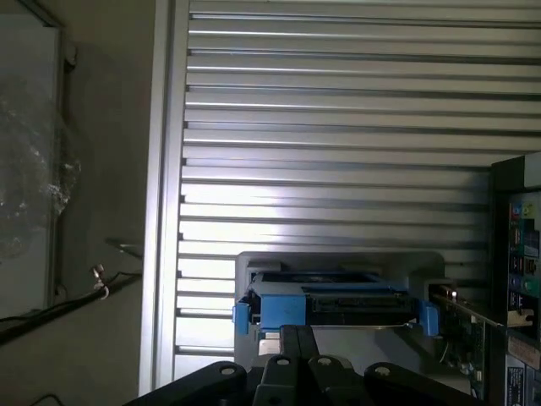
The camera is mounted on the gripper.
Of the disk at pixel x=342, y=307 and the gray holder at pixel x=337, y=261, nearest the camera position is the disk.
The z-distance from the camera to pixel x=385, y=193 is 34.9 centimeters.
The Euclidean distance from pixel x=12, y=151 to the disk at pixel x=342, y=307 measures 120.1 centimeters.
Seen from the camera, pixel x=12, y=151 lies at a depth of 101.9 centimeters.
